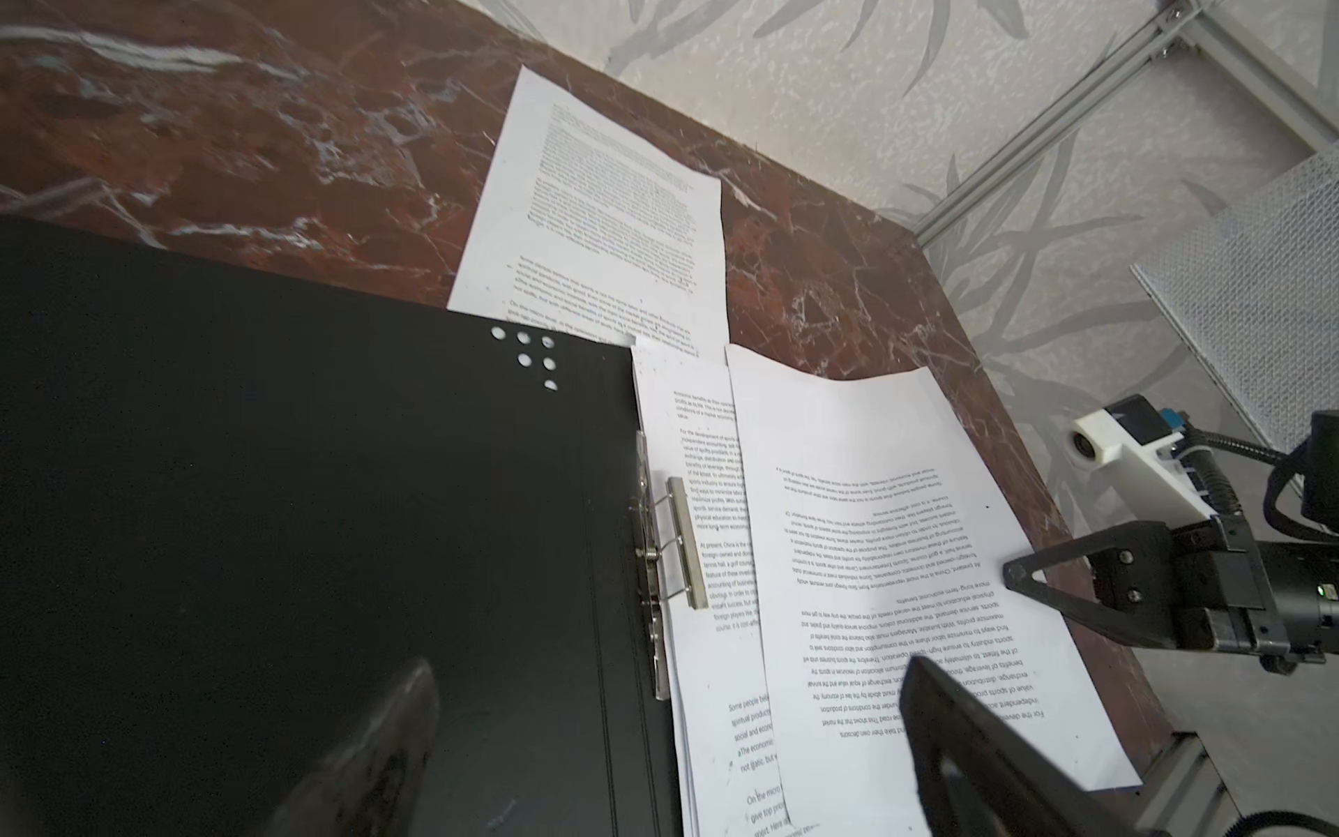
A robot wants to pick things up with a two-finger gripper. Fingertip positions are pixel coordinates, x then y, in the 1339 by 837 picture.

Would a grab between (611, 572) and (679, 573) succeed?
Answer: No

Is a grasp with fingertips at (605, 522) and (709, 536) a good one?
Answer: Yes

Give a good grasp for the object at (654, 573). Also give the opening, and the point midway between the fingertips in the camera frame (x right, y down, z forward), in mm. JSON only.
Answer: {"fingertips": [[603, 483], [699, 497]], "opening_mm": 66, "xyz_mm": [-8, 41, 281]}

